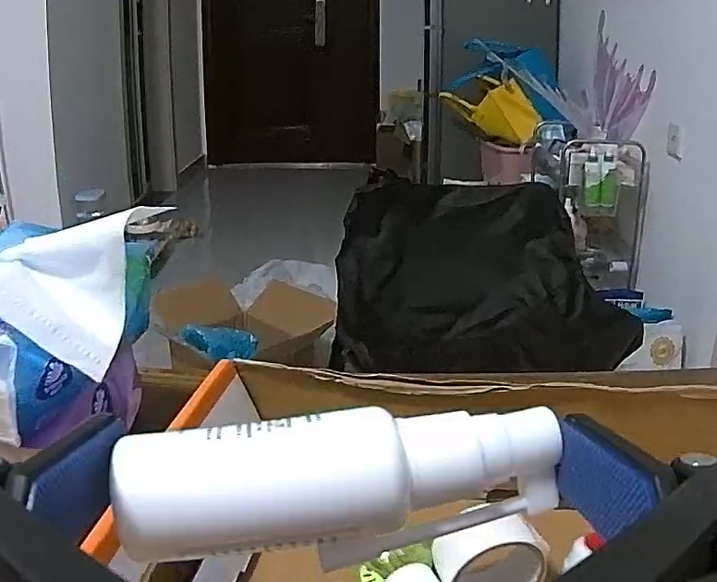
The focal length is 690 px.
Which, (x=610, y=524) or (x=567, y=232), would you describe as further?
(x=567, y=232)

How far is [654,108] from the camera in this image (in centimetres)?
173.9

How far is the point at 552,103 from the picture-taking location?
2220 millimetres

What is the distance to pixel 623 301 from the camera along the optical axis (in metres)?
1.778

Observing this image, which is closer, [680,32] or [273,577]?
[273,577]

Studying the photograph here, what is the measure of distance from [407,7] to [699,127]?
3.157 metres

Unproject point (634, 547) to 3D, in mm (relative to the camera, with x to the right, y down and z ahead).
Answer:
(33, 31, 75)

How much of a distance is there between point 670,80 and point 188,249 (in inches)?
82.78

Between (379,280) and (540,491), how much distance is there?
1.228 meters

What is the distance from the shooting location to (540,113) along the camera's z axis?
7.591 feet

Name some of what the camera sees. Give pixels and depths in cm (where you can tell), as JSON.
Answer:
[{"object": "open cardboard box", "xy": [533, 394]}, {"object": "tape roll", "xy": [492, 561], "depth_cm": 25.1}, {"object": "white spray bottle", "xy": [293, 482], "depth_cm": 12.8}]

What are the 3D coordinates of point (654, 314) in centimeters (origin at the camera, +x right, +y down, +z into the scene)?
(74.6, 6.6, 163.4)

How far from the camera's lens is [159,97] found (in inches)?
145.30

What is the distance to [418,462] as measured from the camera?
0.444 feet

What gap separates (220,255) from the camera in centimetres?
294.6

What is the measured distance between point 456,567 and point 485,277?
118.4 centimetres

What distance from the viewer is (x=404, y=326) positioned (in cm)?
135.9

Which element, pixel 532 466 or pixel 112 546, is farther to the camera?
pixel 112 546
